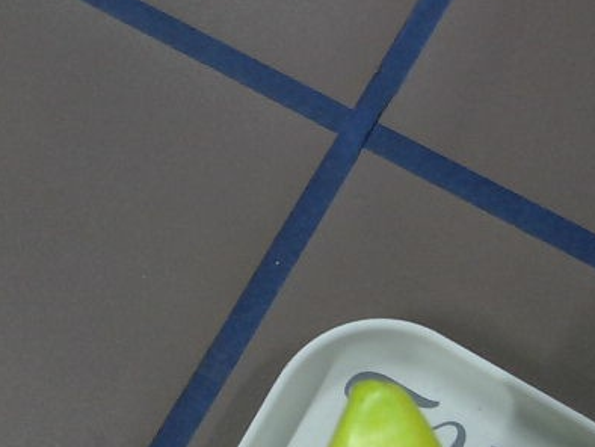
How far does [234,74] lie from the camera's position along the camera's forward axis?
0.244m

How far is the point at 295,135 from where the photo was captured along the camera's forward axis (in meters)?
0.235

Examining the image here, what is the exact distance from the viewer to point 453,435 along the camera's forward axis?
0.662 feet

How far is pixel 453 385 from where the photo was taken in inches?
8.05

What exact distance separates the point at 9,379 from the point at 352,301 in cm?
11.2

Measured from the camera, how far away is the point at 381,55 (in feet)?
0.783

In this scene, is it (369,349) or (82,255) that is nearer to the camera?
(369,349)

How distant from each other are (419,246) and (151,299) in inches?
3.42

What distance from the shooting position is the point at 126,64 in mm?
250

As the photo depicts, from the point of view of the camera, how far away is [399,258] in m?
0.220

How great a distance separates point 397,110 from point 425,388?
0.297 ft

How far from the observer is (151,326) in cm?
22.5

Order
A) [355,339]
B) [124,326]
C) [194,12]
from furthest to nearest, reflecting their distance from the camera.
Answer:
[194,12] → [124,326] → [355,339]

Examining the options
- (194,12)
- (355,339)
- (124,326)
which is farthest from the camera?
(194,12)

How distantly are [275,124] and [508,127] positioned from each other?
7.6 centimetres

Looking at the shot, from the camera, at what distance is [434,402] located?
20.5cm

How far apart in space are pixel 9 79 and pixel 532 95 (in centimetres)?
17.8

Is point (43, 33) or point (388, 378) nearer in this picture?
point (388, 378)

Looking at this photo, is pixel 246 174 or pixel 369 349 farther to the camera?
pixel 246 174

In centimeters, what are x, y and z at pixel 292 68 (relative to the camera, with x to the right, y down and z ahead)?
(-0.2, -5.2, 24.1)

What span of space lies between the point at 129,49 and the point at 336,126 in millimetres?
78

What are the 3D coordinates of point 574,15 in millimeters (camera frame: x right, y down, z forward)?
(92, -69, 233)

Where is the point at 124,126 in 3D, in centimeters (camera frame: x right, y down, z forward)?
(-5.8, -3.3, 24.4)
